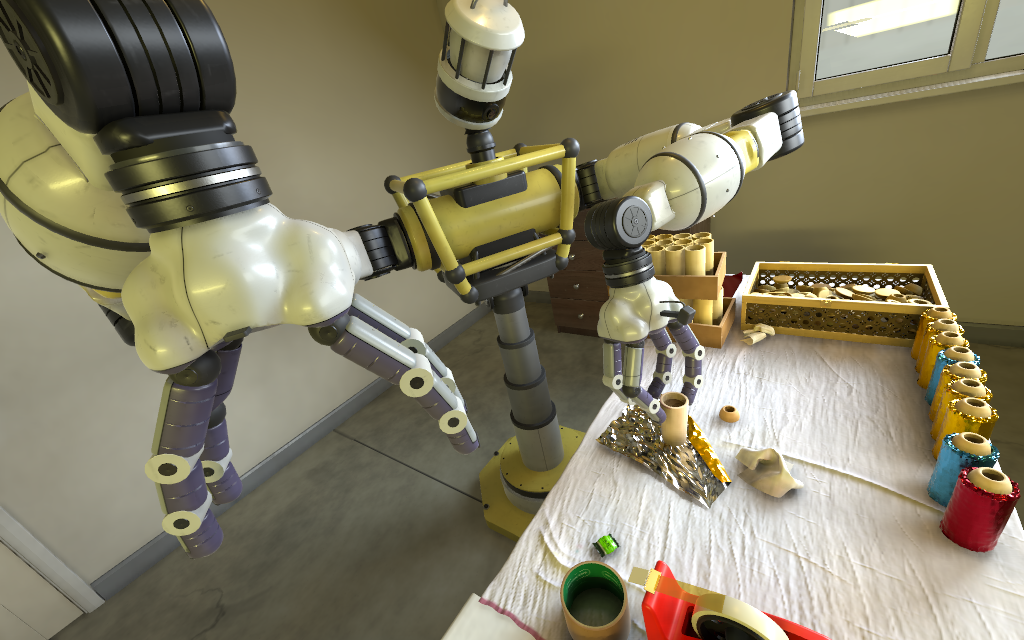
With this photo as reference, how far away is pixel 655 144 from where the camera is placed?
3.319ft

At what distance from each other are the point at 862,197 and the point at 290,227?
8.019 ft

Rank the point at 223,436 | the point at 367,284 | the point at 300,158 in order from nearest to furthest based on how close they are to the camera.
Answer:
the point at 223,436 → the point at 300,158 → the point at 367,284

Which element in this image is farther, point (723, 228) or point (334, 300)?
point (723, 228)

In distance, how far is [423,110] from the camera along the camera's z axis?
2.613 metres

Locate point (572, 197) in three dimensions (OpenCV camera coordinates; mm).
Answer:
(166, -336, 1105)

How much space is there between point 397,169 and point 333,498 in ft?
6.149

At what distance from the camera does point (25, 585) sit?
1.438 m

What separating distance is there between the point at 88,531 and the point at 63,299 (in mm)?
896

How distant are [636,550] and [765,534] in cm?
18.5

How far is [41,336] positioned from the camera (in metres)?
1.406

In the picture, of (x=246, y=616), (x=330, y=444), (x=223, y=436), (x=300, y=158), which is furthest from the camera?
(x=330, y=444)

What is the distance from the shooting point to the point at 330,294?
28.8cm

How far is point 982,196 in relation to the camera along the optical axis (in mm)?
1662

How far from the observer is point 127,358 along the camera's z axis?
1.591 m

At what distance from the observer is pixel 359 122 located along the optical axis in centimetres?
226.9

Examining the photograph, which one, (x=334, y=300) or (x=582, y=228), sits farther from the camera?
(x=582, y=228)

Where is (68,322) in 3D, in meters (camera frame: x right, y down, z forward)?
(-1.601, 0.009, 1.454)

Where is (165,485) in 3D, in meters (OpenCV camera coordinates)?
(-0.261, 0.124, 0.303)

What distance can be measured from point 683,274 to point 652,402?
43.7 cm

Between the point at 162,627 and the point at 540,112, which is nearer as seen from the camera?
the point at 162,627

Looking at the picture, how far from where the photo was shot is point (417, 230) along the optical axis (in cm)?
100.9

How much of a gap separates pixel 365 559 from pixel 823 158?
2.642m
